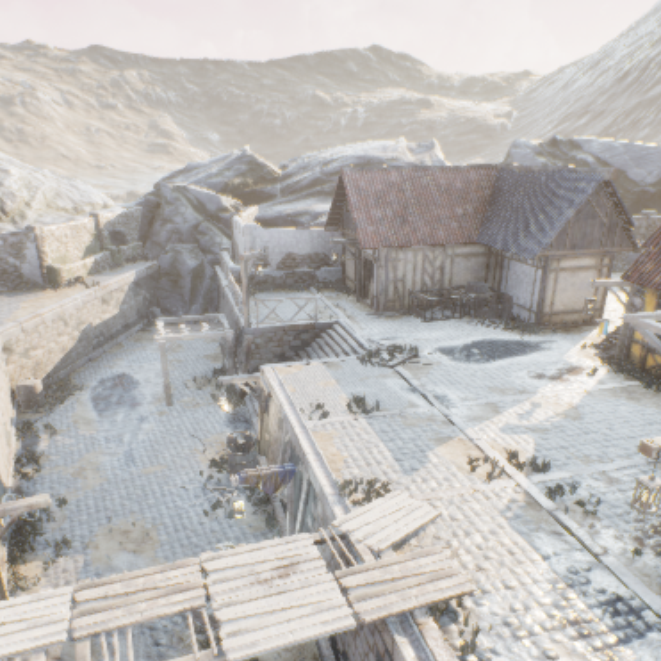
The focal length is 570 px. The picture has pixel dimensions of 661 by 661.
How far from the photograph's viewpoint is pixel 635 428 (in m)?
15.2

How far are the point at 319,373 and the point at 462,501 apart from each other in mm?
8140

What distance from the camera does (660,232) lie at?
61.7 feet

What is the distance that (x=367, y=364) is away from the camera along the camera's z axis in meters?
19.9

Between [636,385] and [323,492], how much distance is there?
11.5 m

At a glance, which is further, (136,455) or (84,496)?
(136,455)

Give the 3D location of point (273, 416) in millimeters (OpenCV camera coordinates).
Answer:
(-1895, 2876, 18538)

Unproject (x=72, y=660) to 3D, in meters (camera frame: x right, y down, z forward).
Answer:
(-5.66, 7.22, 11.63)

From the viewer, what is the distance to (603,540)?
1067 centimetres

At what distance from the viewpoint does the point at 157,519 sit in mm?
16498

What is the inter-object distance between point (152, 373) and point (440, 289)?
568 inches

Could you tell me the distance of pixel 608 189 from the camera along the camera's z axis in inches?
877

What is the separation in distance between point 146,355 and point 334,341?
12.0 metres

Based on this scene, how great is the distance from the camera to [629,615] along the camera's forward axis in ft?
29.1

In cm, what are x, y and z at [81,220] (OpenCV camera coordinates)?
(-1508, -650, 3493)

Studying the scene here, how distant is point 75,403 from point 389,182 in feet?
56.0

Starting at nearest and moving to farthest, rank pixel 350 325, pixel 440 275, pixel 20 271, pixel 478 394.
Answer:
pixel 478 394 → pixel 350 325 → pixel 440 275 → pixel 20 271

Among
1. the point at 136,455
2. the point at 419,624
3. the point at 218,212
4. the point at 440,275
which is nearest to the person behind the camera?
the point at 419,624

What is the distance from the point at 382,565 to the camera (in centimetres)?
955

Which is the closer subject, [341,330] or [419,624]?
[419,624]

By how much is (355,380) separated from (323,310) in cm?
840

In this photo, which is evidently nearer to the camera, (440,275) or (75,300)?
(440,275)

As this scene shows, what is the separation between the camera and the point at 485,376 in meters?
18.7
